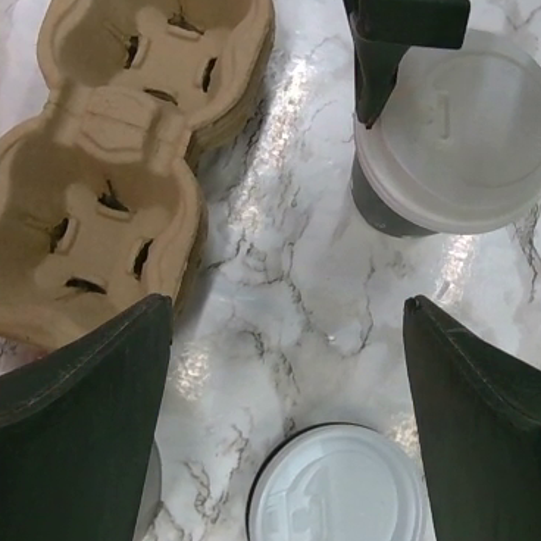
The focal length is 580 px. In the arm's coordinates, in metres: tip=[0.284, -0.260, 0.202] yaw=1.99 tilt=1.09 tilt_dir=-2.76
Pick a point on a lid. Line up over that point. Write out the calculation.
Lid: at (459, 156)
Where the gripper would land: (281, 341)
Offset right in the picture ≈ 0.069 m
Offset up in the picture ≈ 0.066 m
Picture right, in the arm's axes = (cos(yaw), sin(yaw)) = (cos(1.99), sin(1.99)) = (-0.407, 0.913)
Picture up, in the arm's axes = (-sin(yaw), cos(yaw)) = (-0.913, -0.407)
Move = offset right * picture right + offset up * picture up = 0.069 * (-0.407, 0.913) + 0.066 * (-0.913, -0.407) = (-0.088, 0.036) m
Goal = tip + move = (0.284, -0.260) + (-0.088, 0.036) = (0.196, -0.224) m
Distance to move = sqrt((-0.088)^2 + 0.036^2) = 0.095 m
Lined up before the move (within 0.02 m)? 0.095 >= 0.02, so no
